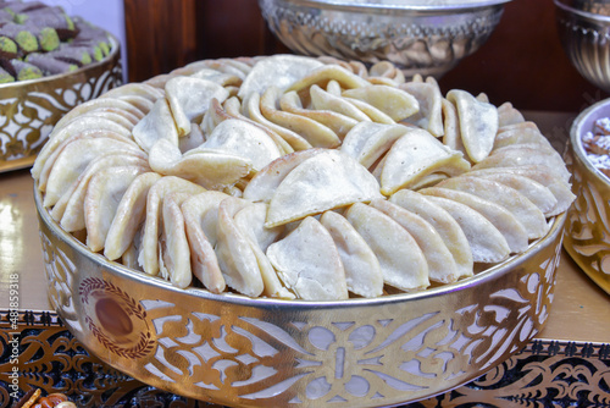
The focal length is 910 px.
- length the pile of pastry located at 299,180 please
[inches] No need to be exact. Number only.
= 17
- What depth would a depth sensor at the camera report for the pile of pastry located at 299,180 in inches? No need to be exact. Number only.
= 27
